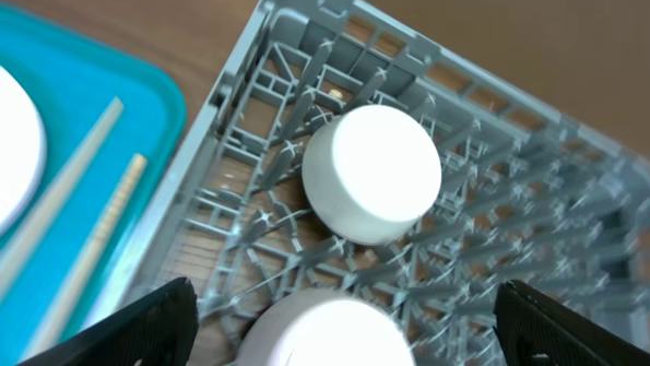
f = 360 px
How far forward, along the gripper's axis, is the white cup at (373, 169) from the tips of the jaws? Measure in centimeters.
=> Close to 16.5 cm.
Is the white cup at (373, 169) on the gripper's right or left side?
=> Confirmed: right.
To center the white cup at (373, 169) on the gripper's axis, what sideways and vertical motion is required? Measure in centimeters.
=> Go 1.9 cm to the right and 3.9 cm down.
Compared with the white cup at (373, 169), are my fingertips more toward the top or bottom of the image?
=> The fingertips are nearer the bottom of the image than the white cup at (373, 169).
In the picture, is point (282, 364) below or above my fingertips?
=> In the picture, point (282, 364) is below the fingertips.
